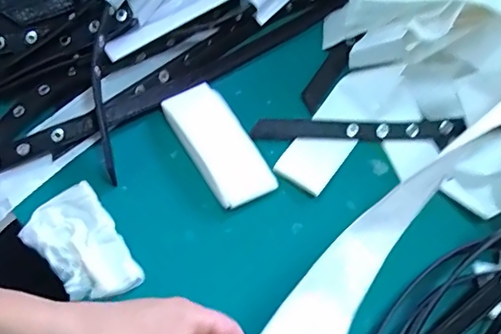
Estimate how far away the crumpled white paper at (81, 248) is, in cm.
41.1
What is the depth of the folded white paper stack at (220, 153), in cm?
46.1
